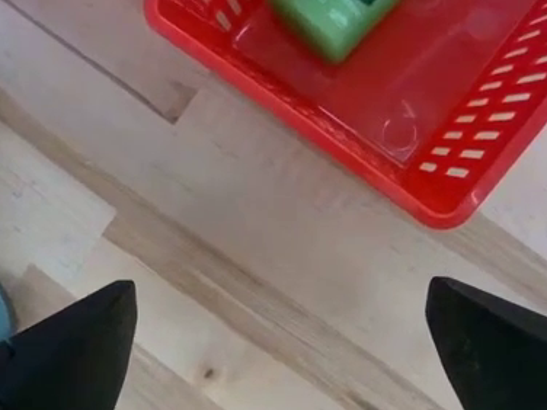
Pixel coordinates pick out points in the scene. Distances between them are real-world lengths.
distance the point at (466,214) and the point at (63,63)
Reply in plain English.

Between the point at (466,214) and the point at (63,63), the distance is 0.171m.

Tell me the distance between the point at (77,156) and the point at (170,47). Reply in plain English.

Measured in 3D, the distance from the point at (77,156) to the point at (170,47) is 0.062m.

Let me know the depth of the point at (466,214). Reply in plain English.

The point at (466,214) sits 0.134m from the camera.

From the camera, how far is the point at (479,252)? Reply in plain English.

The image puts the point at (479,252) at a depth of 0.194m.

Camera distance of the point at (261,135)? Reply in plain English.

From where the picture was taken, the point at (261,135) is about 0.197m away.

